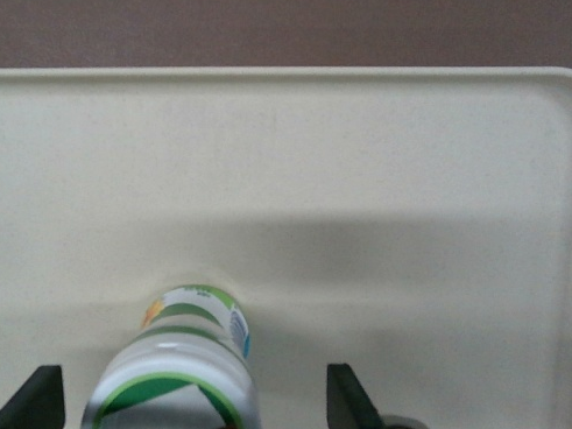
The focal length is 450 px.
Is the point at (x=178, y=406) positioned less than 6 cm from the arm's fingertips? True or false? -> True.
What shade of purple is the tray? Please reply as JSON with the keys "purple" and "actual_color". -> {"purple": false, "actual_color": "off-white"}
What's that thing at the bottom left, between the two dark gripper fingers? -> It's a white plastic container with green markings, rather like a small bottle or tub.
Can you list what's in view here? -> There's a white and green container, a pale tray on a brown surface, and the dark fingers of a gripper.
